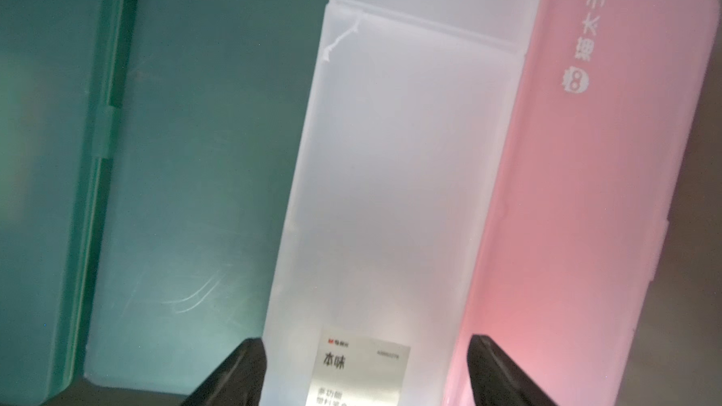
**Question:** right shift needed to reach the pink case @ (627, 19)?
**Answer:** Yep.

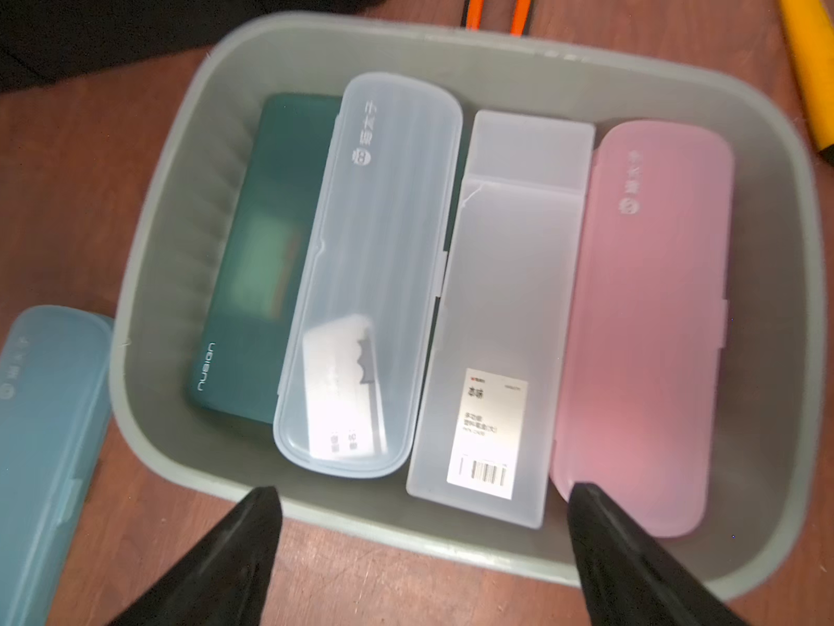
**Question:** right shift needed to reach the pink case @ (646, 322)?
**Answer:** Yep.

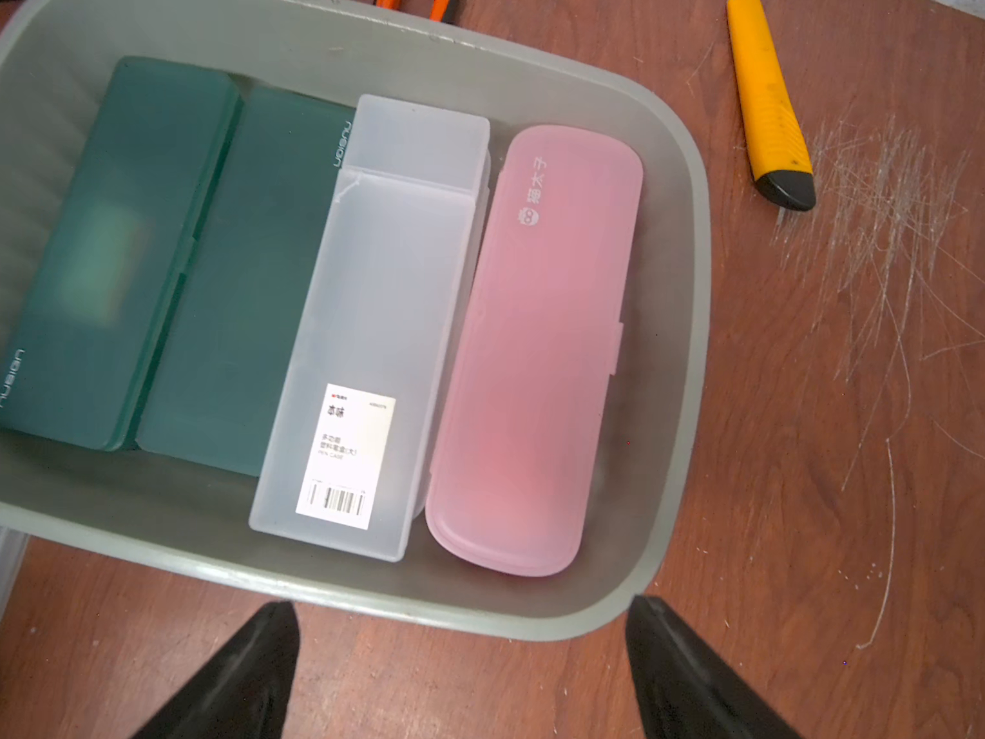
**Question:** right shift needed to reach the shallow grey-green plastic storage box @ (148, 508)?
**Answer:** Nope.

